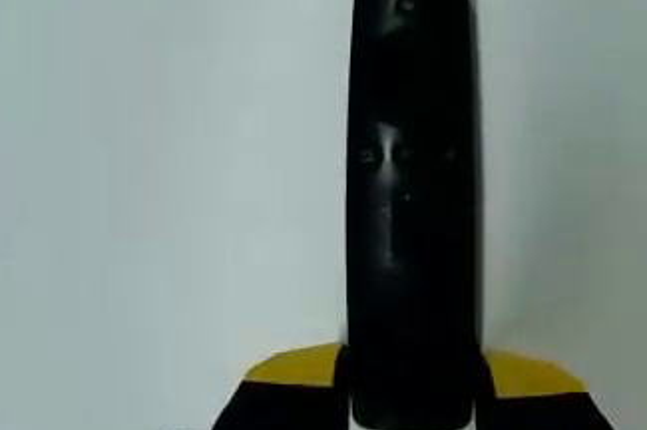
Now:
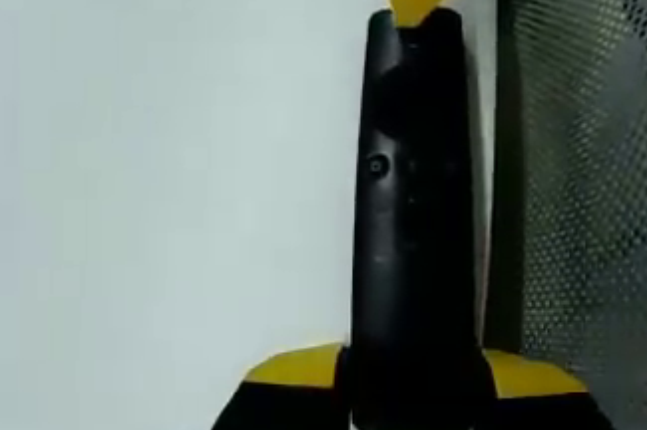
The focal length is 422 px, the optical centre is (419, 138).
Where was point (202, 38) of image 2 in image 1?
out of view
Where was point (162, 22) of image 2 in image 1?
out of view
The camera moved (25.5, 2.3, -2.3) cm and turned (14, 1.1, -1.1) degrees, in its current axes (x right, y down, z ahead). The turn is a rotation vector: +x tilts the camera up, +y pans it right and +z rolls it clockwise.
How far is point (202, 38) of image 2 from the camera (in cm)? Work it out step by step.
Match in image 1: out of view, so can't triangulate
Depth by eye ≈ 17.6 cm
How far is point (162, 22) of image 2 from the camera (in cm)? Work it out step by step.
Match in image 1: out of view, so can't triangulate
Depth by eye ≈ 18.1 cm
